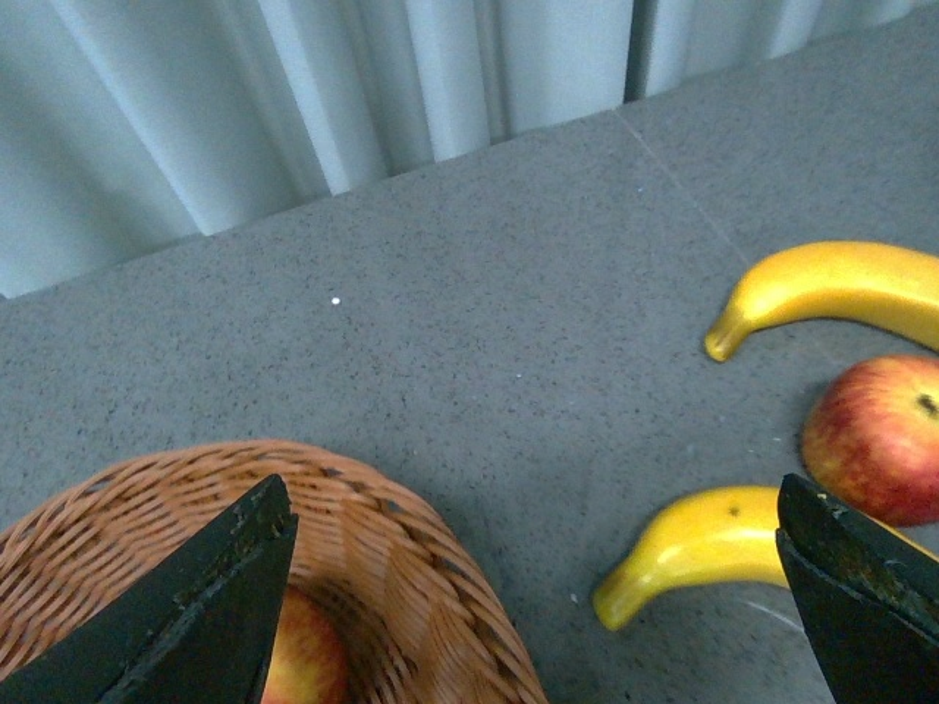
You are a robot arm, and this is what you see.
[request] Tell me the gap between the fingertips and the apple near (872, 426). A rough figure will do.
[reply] Roughly 19 centimetres.
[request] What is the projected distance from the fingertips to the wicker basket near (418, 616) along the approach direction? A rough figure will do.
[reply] Roughly 6 centimetres.
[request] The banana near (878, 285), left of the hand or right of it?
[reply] Right.
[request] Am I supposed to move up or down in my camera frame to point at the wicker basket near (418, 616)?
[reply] Down.
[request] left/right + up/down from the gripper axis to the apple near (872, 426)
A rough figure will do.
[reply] Right 15 centimetres, down 7 centimetres.
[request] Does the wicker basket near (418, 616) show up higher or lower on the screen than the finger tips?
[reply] Lower.
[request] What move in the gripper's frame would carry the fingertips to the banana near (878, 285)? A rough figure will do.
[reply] Right 20 centimetres, down 4 centimetres, forward 19 centimetres.
